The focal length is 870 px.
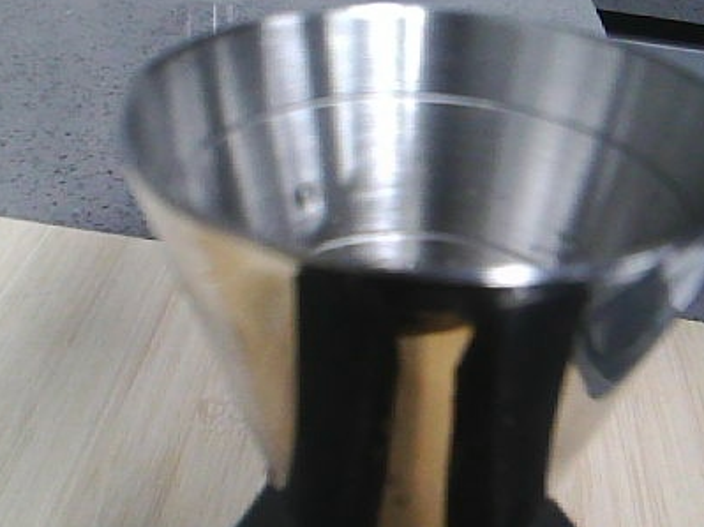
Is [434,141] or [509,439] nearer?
[509,439]

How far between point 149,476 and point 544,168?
14.1 centimetres

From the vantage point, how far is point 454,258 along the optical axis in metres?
0.123

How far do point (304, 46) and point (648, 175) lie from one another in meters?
0.047

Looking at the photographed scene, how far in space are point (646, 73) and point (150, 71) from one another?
6.0cm

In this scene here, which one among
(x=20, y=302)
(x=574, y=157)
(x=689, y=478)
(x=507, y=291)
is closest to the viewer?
(x=507, y=291)

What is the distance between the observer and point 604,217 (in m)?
0.113

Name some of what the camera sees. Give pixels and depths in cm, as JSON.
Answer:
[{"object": "steel jigger", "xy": [441, 221], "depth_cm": 12.5}]

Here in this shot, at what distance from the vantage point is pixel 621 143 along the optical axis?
0.111m

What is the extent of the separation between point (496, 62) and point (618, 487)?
0.490 feet

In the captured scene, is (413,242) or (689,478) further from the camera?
(689,478)

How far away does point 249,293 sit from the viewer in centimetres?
6.6

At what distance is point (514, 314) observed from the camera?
61mm

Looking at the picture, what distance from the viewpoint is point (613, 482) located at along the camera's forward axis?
0.751 ft

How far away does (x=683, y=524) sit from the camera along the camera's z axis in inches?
8.66

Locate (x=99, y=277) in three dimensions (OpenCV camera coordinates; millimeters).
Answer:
(-78, 4, 275)

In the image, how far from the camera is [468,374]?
63 millimetres

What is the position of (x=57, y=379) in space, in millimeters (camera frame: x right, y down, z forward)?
(-78, 31, 240)
